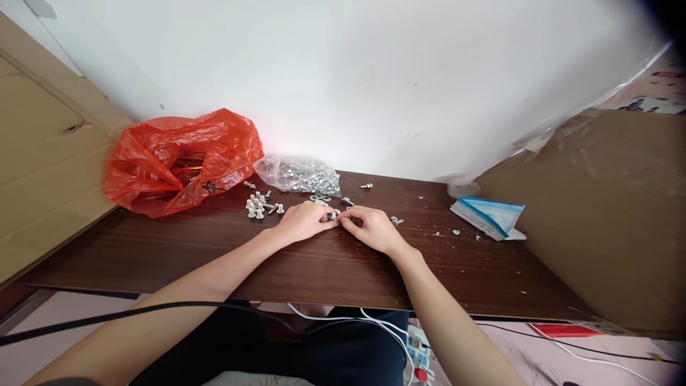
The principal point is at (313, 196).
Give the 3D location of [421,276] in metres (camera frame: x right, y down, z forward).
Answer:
(0.142, 0.140, 0.227)

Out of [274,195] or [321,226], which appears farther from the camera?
[274,195]

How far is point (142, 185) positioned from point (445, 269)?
53.7 cm

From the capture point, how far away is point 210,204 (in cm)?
33.3

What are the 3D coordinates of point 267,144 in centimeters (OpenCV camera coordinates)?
(-11.8, -17.5, 44.6)

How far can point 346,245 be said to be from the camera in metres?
0.30

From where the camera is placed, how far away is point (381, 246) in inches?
10.05

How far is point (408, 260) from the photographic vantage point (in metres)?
0.24

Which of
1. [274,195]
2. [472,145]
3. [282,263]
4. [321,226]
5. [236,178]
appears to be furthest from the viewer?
[472,145]

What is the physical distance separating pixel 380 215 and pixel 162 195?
392mm

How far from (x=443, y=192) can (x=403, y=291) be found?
15.60 inches

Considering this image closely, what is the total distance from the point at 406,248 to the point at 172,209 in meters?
0.38

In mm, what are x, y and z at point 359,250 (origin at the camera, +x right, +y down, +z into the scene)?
(79, 123, 292)

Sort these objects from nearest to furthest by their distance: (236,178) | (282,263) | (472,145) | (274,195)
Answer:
(282,263), (236,178), (274,195), (472,145)

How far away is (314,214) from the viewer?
0.27 metres

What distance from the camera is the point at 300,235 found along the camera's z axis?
10.13 inches

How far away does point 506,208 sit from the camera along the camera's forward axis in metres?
0.35

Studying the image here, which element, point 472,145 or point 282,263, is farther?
point 472,145

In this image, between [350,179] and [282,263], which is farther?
[350,179]

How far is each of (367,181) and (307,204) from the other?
256mm

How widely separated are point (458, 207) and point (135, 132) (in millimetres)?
666

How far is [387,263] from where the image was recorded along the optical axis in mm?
282

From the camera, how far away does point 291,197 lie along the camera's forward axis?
389 millimetres
